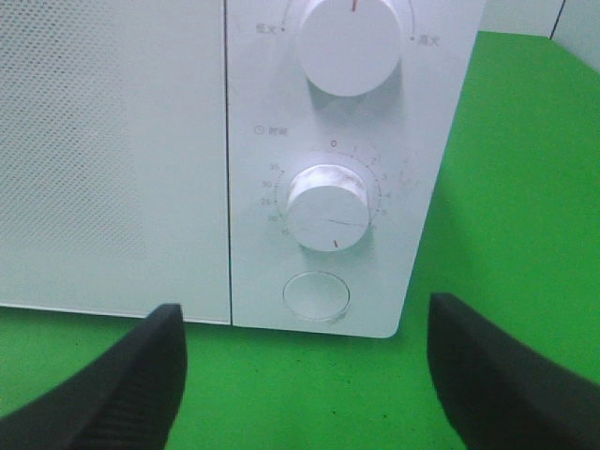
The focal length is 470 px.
(1) Suppose a radar at the camera lens pinged once. Would the echo off the round button near (318, 295) arrive after the echo off the power knob near (352, 42)?
Solution: yes
(2) In a camera coordinate system whose z axis points into the scene, would the power knob near (352, 42) sit at a higher z than the round button near (318, 295)?
Solution: no
